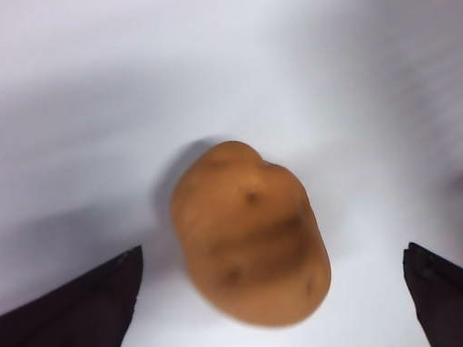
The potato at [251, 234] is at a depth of 190 millimetres.
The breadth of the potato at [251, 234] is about 69 millimetres.
